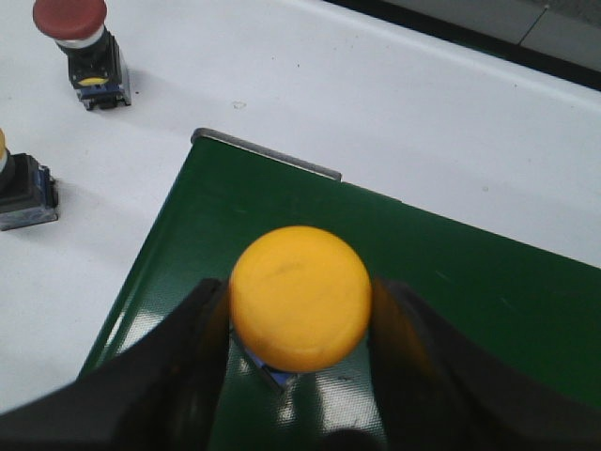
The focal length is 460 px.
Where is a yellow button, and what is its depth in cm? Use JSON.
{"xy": [299, 282], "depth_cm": 12.0}
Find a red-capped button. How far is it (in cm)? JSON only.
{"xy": [63, 19], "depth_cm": 24.7}
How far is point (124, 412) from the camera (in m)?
0.06
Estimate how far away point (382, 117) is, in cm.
33.1
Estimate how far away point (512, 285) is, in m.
0.22
